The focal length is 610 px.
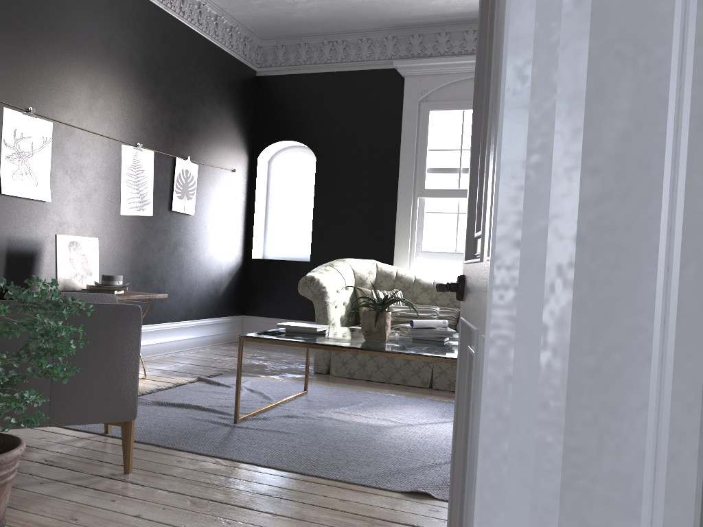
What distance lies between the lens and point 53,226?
5.02m

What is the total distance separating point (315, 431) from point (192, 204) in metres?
3.81

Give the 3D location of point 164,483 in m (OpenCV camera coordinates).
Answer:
(-0.85, 0.94, 2.77)

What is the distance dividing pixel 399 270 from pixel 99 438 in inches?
154

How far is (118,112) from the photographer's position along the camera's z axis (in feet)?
18.5

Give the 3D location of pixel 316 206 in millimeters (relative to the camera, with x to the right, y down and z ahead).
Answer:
(-444, -874, 7652)

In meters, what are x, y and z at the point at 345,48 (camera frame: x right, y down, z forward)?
(-0.07, -2.80, 7.49)

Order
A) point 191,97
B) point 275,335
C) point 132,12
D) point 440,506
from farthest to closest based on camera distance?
point 191,97
point 132,12
point 275,335
point 440,506

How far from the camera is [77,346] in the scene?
270cm

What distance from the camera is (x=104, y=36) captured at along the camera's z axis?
541 cm

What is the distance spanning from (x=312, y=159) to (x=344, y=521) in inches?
242

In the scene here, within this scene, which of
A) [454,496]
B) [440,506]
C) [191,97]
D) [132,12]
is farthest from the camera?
[191,97]

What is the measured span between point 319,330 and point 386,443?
0.90m

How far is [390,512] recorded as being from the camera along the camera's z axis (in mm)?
2584

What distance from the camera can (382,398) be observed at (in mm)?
4857

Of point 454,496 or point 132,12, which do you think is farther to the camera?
point 132,12

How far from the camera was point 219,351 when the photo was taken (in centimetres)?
687

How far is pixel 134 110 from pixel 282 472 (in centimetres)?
419

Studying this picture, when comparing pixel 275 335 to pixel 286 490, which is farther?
pixel 275 335

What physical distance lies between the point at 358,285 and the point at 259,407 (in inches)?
94.8

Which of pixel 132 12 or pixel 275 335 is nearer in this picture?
pixel 275 335

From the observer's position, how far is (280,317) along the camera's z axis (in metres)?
7.81

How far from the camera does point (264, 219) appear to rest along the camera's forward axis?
323 inches
